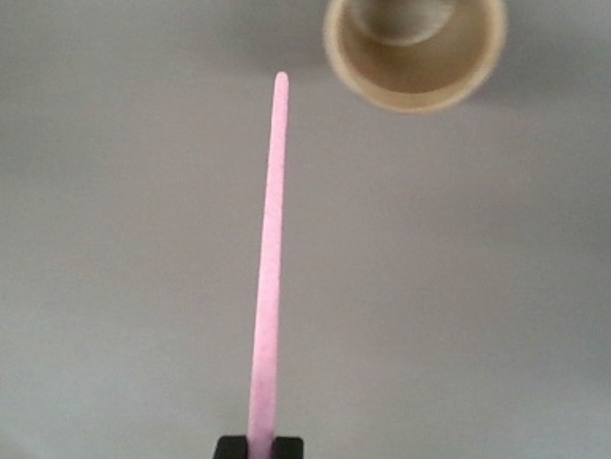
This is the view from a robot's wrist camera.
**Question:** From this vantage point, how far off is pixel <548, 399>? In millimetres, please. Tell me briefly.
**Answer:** Maybe 565 millimetres.

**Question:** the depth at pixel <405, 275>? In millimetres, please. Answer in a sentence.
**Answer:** I'd estimate 512 millimetres.

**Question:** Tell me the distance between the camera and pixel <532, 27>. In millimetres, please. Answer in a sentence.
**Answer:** Its depth is about 409 millimetres.

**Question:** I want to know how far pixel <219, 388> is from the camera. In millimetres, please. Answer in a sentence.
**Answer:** It's 592 millimetres away.

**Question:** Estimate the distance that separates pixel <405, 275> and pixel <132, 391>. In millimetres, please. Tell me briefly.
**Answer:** ~298 millimetres

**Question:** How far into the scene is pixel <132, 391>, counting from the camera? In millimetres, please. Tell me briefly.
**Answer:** Looks like 605 millimetres.

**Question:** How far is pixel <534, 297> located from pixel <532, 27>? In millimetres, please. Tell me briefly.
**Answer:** Just about 220 millimetres.

